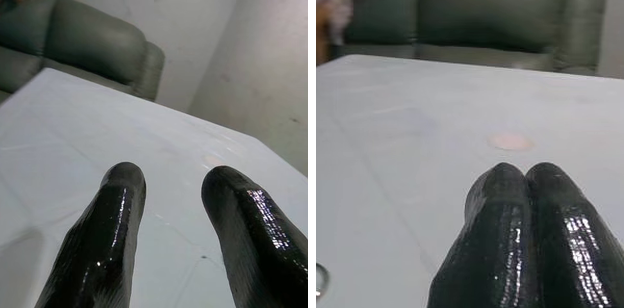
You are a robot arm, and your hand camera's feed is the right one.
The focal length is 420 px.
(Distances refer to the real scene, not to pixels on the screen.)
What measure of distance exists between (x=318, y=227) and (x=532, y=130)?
28.0 centimetres

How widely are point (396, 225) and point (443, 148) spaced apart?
0.15m

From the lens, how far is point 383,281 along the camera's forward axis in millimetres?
246

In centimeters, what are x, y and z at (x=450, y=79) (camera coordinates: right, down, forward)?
(-3.6, -14.1, 80.0)

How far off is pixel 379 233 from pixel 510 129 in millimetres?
246

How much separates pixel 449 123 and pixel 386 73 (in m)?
0.35

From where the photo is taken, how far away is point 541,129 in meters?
0.50

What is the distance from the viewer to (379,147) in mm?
427

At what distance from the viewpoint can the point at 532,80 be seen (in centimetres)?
82.4

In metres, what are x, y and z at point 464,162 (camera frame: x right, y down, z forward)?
(-0.005, 0.007, 0.406)

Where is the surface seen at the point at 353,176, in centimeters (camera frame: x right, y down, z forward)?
(-9.9, 1.9, 36.6)

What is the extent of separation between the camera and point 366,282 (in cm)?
24.5

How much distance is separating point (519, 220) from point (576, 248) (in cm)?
1.0

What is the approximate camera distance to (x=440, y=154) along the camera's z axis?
1.372ft

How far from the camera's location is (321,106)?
1.760 ft

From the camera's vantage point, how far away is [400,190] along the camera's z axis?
1.136ft

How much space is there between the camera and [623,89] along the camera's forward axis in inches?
31.72

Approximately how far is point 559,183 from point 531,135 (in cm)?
39.7
